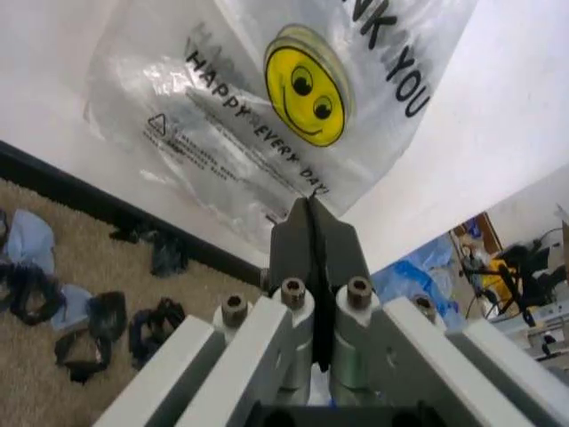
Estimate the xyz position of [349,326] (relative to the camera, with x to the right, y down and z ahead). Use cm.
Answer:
(2.1, 2.6, 9.0)

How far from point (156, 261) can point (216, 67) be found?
33.2cm

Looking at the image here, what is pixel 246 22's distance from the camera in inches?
10.13

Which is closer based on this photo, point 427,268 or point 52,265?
point 52,265

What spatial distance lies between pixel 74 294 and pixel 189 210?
18.5 cm

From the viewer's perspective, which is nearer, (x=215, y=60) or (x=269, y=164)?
(x=215, y=60)

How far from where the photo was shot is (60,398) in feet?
1.192

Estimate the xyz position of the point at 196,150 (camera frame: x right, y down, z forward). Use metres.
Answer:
(-0.092, -0.052, 0.315)

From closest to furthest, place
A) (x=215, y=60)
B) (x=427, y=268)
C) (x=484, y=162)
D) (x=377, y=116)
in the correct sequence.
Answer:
(x=215, y=60) → (x=377, y=116) → (x=484, y=162) → (x=427, y=268)

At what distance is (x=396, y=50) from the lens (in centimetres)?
28.6

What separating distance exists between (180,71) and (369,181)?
0.858 ft

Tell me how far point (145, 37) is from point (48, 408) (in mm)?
351

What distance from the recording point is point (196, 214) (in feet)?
1.651

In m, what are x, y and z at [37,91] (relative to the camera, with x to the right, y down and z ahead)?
(-0.273, -0.104, 0.323)

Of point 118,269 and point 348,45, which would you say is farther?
point 118,269

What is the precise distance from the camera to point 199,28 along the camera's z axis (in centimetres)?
25.8

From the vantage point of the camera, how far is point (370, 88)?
1.001 feet

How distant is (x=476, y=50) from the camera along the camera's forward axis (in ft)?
1.168

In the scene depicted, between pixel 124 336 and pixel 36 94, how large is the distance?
270 mm

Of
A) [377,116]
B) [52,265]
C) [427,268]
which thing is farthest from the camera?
[427,268]

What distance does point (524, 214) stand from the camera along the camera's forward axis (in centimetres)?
325.1

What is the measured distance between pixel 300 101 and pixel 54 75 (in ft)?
0.879

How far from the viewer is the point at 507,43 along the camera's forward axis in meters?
0.355
